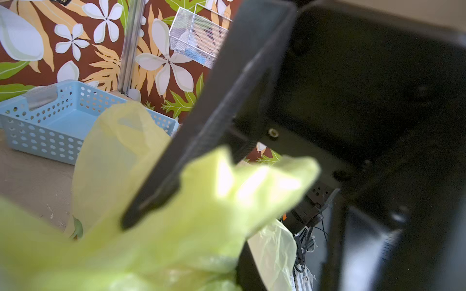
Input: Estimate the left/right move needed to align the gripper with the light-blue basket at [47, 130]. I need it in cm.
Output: left by 34.2 cm
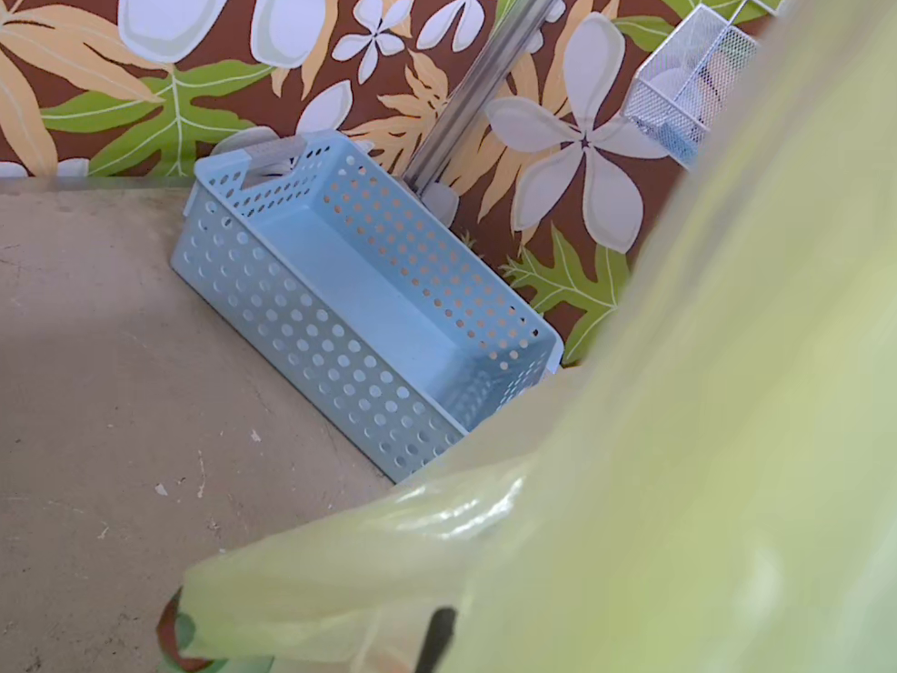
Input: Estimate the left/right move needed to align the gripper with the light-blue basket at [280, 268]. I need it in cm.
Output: left by 12.3 cm
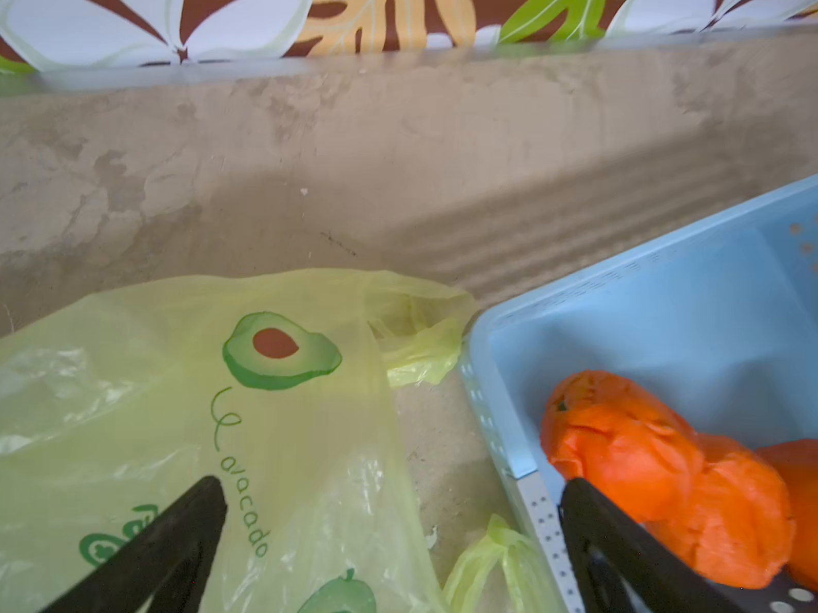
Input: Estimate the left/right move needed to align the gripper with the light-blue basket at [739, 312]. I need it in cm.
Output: right by 25.9 cm
